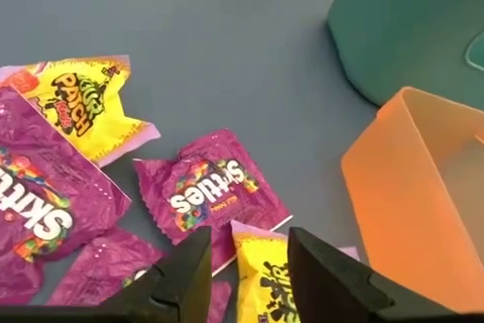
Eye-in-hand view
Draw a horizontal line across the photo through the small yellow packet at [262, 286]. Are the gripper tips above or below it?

In the photo, the gripper tips are above the small yellow packet at [262, 286].

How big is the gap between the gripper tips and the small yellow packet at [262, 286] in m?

About 0.052 m from the small yellow packet at [262, 286].

